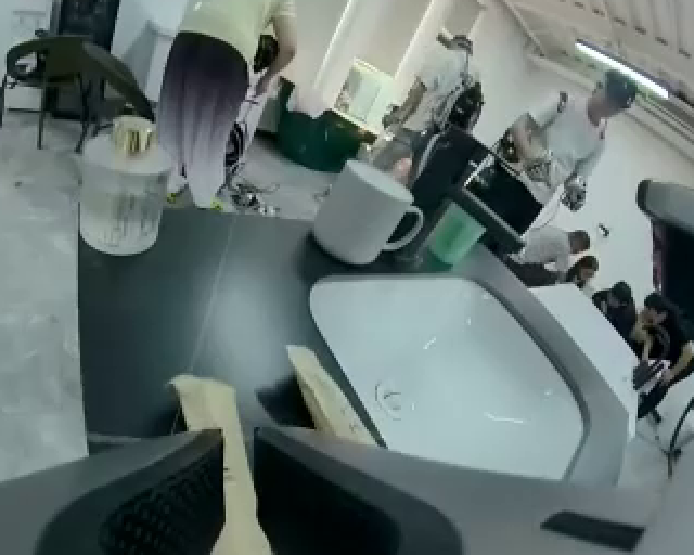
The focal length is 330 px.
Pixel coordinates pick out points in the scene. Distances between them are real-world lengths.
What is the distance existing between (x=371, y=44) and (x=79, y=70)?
115.44 inches

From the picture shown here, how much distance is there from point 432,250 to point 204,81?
1145 mm

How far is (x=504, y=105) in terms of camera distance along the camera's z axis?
190.46 inches

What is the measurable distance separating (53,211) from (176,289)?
1405mm

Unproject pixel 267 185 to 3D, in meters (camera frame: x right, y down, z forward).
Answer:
(-0.540, -0.666, 2.250)

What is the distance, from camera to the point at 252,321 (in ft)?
0.761

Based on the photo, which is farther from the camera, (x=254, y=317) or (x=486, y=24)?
(x=486, y=24)

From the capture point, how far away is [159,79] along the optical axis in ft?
5.903

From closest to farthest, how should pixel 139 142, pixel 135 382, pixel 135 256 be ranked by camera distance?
pixel 135 382 < pixel 139 142 < pixel 135 256

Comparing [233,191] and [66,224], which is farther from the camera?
[233,191]

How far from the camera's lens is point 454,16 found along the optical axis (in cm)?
342.8

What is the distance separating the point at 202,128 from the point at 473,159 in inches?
49.09

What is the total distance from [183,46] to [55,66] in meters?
0.895

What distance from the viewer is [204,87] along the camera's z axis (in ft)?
3.677

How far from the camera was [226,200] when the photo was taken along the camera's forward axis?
5.954ft

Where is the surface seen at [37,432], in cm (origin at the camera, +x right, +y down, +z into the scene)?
(-72.6, 40.9, 52.2)

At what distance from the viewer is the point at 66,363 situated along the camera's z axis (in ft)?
2.249

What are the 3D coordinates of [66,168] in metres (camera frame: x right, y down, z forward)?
(-1.429, -0.606, 1.241)

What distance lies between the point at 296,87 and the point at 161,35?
3.698 feet

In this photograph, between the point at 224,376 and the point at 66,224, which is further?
the point at 66,224

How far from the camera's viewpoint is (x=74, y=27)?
1247mm

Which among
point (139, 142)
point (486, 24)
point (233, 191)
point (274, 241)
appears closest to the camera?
point (139, 142)

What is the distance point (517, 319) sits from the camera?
1.876 ft
